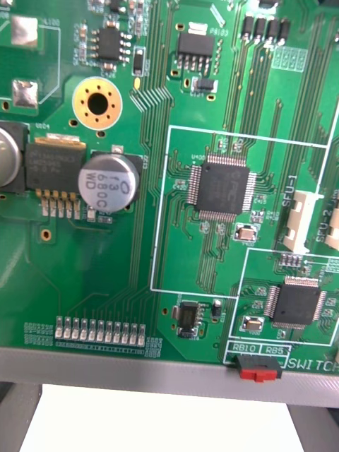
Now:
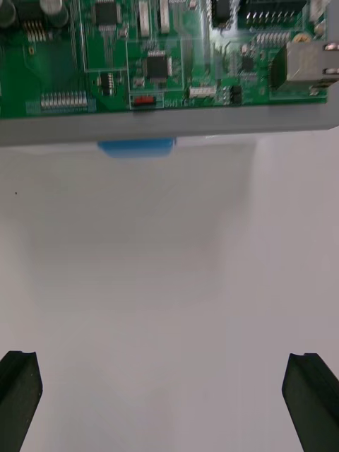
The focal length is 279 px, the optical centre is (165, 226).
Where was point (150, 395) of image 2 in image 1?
out of view
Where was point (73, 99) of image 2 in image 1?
[118, 333]
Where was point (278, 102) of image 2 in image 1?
out of view
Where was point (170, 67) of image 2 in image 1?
[320, 307]
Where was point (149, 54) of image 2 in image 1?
[288, 278]
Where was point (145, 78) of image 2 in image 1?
[266, 318]
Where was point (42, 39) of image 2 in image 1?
[72, 216]
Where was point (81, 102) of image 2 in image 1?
[134, 341]
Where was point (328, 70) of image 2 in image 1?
out of view
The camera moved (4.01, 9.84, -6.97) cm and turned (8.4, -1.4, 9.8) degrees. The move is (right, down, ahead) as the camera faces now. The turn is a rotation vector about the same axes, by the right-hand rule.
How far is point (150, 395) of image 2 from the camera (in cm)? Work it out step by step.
In image 1: out of view, so can't triangulate
Depth by eye ≈ 30.0 cm
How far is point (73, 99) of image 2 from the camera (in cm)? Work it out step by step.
In image 1: (118, 333)
Lens distortion: small
With the camera's turn undone = (118, 333) rotated by (-8.4, 1.4, -9.8) degrees = (146, 389)
Disparity in y = 389 - 99 = 290 px
Pixels from centre = 389 - 226 = 163 px
Depth = (focal length · move down - pixels from centre · move ahead) / disparity = (279 · 9.84 - 163 · (-6.97)) / 290 = (2745.36 - (-1136.11)) / 290 = 3881.47 / 290 = 13.4 cm
